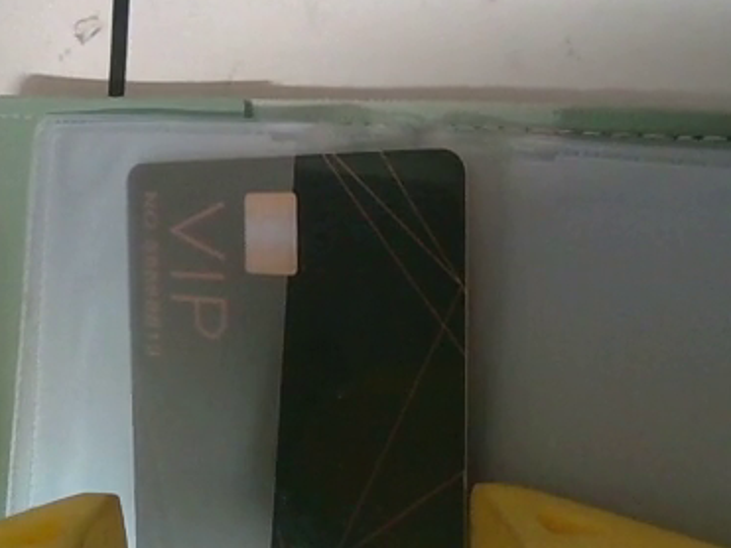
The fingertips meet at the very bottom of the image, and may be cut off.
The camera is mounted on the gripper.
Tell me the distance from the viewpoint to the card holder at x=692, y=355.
around 8.3 centimeters
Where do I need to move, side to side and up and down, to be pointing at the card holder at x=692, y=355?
4.2 centimeters right, then 2.5 centimeters up
